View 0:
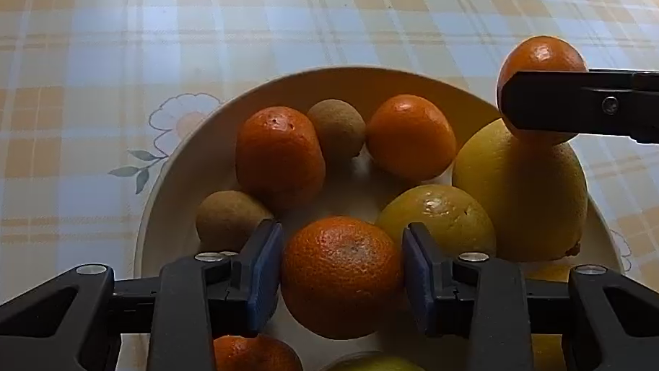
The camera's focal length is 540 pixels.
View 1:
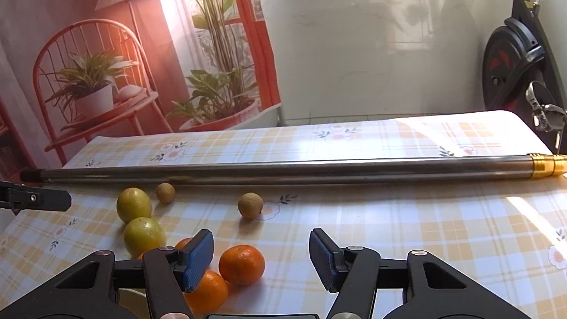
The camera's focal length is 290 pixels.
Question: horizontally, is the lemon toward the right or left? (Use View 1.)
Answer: left

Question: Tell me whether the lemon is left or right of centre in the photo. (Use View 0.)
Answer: right

